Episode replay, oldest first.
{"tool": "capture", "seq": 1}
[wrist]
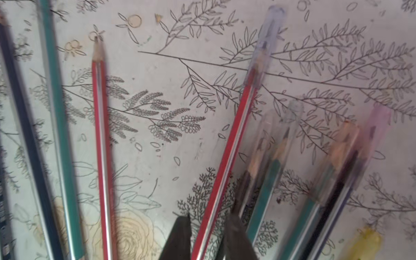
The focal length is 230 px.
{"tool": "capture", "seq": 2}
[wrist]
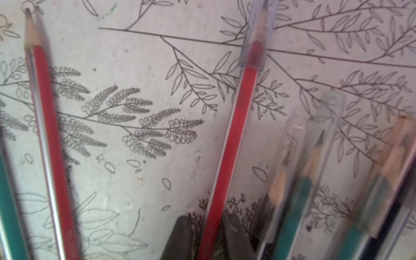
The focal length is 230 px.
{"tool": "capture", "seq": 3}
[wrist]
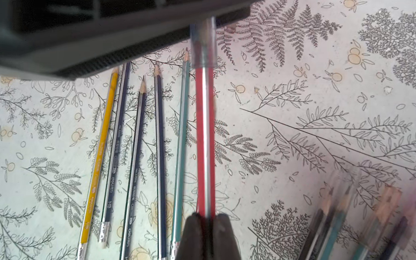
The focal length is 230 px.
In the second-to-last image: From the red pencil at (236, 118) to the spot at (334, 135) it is 42 mm.
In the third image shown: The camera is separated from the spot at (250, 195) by 200 mm.
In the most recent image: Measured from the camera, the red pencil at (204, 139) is 91 mm away.
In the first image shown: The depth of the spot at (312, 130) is 140 mm.
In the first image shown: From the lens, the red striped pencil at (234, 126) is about 138 mm away.
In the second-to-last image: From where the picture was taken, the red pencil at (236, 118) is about 97 mm away.
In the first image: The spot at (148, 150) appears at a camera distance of 142 mm.
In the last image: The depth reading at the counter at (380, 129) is 195 mm.
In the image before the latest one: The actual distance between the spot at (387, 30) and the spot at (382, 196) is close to 63 mm.
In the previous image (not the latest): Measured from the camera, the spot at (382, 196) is 95 mm away.
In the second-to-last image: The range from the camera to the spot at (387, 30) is 95 mm.
